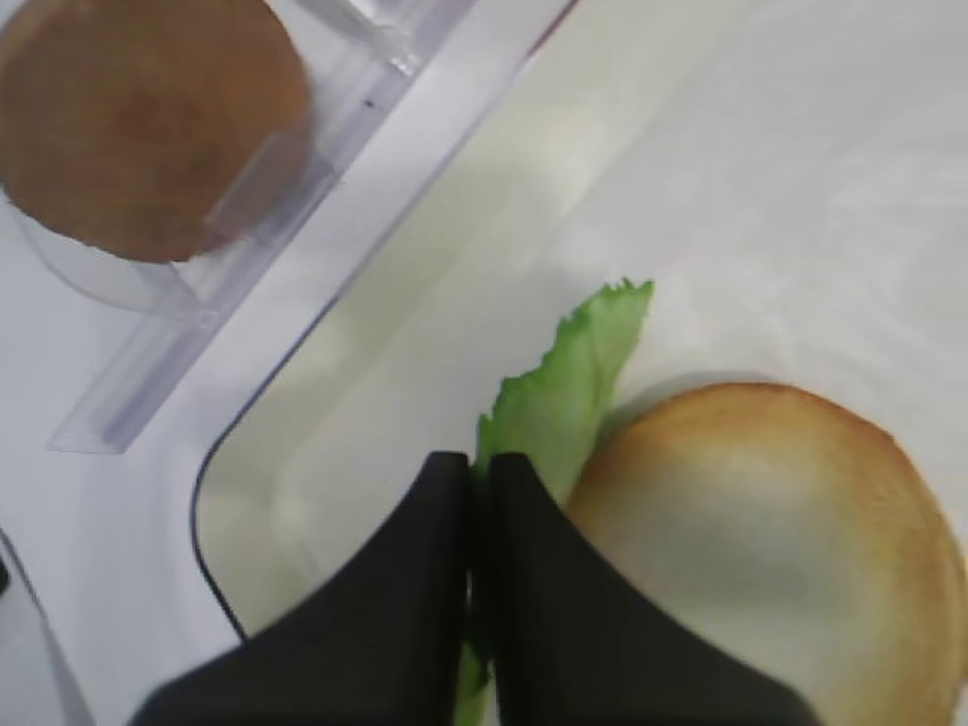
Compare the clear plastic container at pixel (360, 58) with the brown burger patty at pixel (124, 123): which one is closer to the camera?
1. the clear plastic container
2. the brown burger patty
2
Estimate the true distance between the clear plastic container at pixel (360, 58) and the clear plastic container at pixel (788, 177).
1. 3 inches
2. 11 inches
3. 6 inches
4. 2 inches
3
